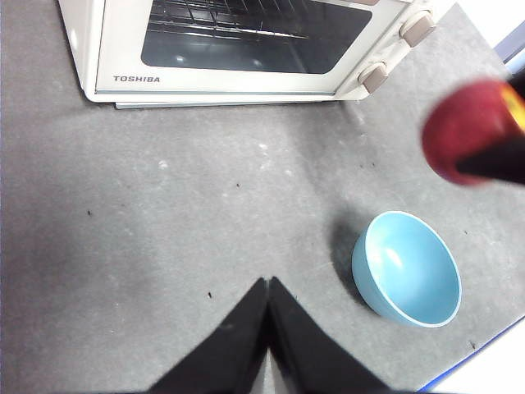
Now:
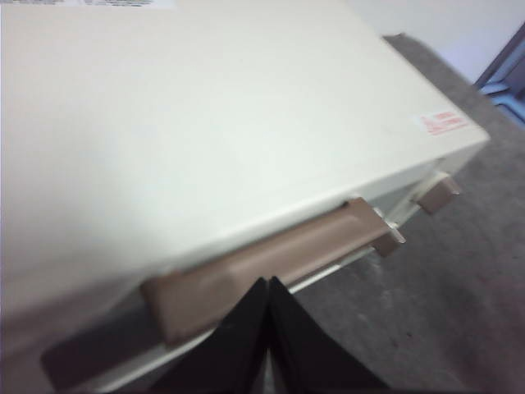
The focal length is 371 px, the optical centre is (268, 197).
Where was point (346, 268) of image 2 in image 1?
[338, 112]
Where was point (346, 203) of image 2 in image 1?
out of view
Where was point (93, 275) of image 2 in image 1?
out of view
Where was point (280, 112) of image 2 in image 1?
out of view
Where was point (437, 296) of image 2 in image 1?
[403, 152]
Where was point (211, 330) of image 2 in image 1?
on the gripper
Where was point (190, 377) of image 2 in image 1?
on the gripper
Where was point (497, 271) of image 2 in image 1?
hidden
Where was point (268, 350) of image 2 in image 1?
on the gripper
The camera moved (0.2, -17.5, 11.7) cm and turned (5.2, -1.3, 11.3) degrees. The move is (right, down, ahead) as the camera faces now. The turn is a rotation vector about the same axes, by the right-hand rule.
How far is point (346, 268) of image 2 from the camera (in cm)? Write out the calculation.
In image 1: (338, 112)
Lens distortion: small
With the camera's turn undone = (338, 112) rotated by (-5.2, 1.3, -11.3) degrees = (331, 134)
Disparity in y = 134 − 268 = -134 px
Pixels from centre = 134 − 197 = -63 px
Depth = (focal length × move down − pixels from centre × move ahead) ÷ disparity = (371 × (-17.5) − (-63) × 11.7) ÷ (-134) = (-6492.5 − (-737.1)) ÷ (-134) = -5755.4 ÷ (-134) = 43.0 cm
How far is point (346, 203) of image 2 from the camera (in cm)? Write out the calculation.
In image 1: out of view, so can't triangulate
Depth ≈ 21.2 cm
